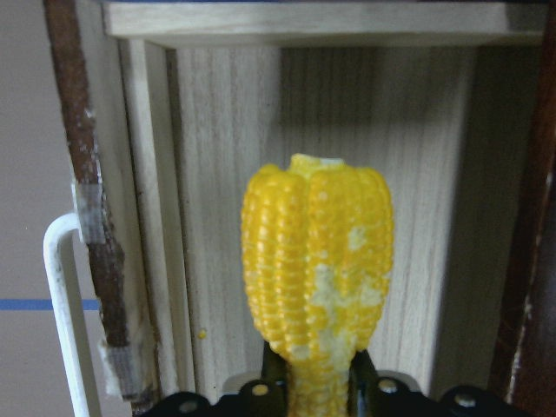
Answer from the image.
Q: Which one's nearer, point (x=289, y=101) or point (x=215, y=340)?
A: point (x=289, y=101)
Q: Camera distance of point (x=122, y=221)?
A: around 0.148 metres
Q: Determine whether point (x=57, y=83) is positioned at a distance of less than 0.19 metres from the camera.
A: yep
Q: how far apart point (x=52, y=399) and point (x=93, y=268)
A: around 0.296 metres
Q: Need depth of point (x=52, y=399) from the camera.
A: around 0.357 metres
Q: How far would I have to move to get from point (x=215, y=340) to point (x=147, y=253) in a straight line?
A: around 0.086 metres
Q: Looking at this photo, would you say point (x=147, y=253) is nearer to the camera than point (x=93, y=268)?
A: nope
